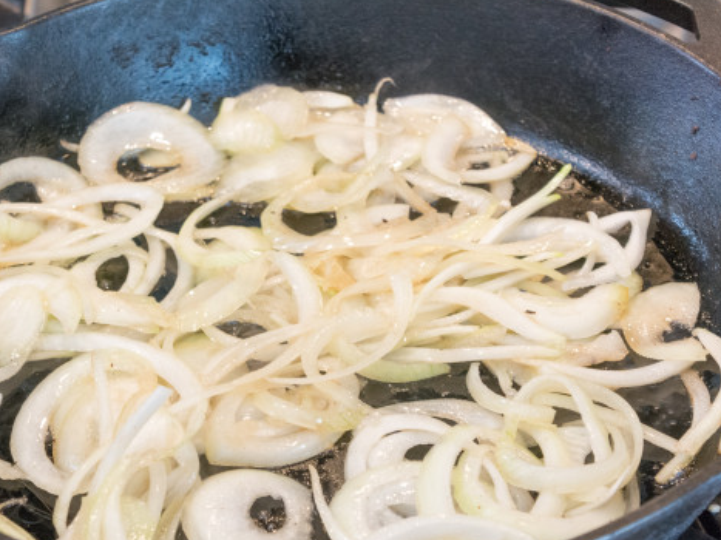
Operator: Along the viewing direction, how far away is the translucent onion slice at pixel column 150, row 136?
Robot: Around 22.2 inches.
Operator: What's the distance from my viewpoint to the onion sliver at pixel column 419, row 537?
Robot: Around 16.2 inches.
Operator: Tell me the distance from the viewpoint to the point at column 673, row 340.
Robot: Around 19.4 inches.
Operator: Tell which is farther away: the point at column 473, row 471 or the point at column 656, row 246.
Robot: The point at column 656, row 246.
Operator: How far from the camera would you say the point at column 318, row 90 is?
Robot: Around 23.6 inches.
Operator: Distance between the onion sliver at pixel column 419, row 537 and the point at column 656, row 246 please
Robot: Around 7.2 inches.
